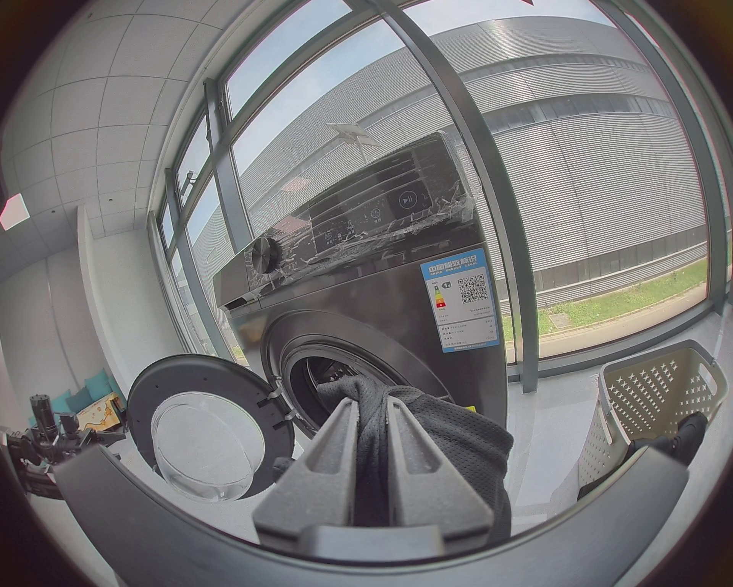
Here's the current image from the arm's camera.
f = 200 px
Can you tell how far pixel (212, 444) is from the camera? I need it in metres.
0.301 metres
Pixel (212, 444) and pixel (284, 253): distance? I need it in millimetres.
456 millimetres
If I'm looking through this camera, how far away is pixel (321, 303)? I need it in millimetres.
283 millimetres
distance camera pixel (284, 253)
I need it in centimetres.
28.2 centimetres
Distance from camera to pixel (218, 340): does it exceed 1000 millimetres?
yes
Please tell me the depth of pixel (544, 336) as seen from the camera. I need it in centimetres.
69.3 centimetres
